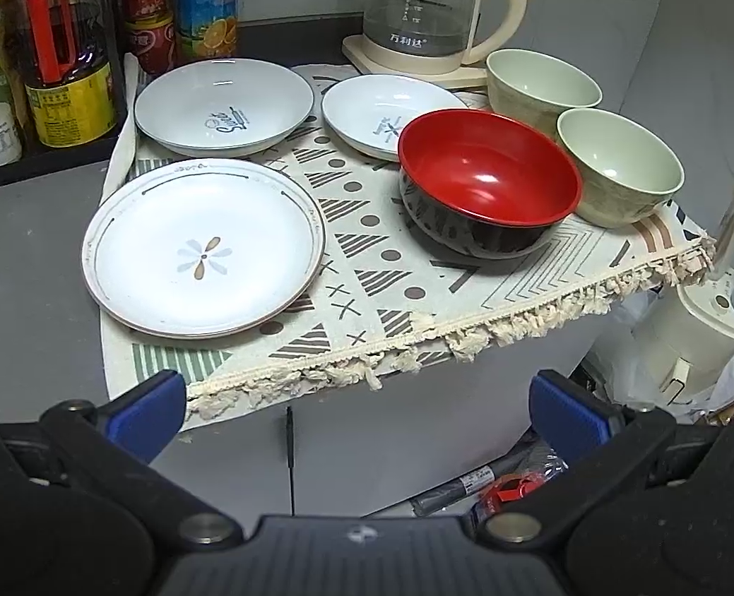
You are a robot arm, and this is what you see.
Q1. State how much farther from the camera point <406, 21> is than point <2, 351>.
A) 2 inches
B) 5 inches
C) 9 inches
A1. C

Q2. Which of these two is further from the camera: point <163, 39>, point <44, 49>?
A) point <163, 39>
B) point <44, 49>
A2. A

Q3. From this vantage point, how far off is point <119, 352>?
A) 55 inches
B) 7 inches
C) 28 inches
D) 14 inches
A3. D

Q4. Give the depth of point <715, 130> relative to the camera.
A) 19 inches
B) 38 inches
A4. B

Q5. Straight-line distance, point <296, 145> to point <44, 49>?
A) 3 inches
B) 6 inches
C) 11 inches
A5. C

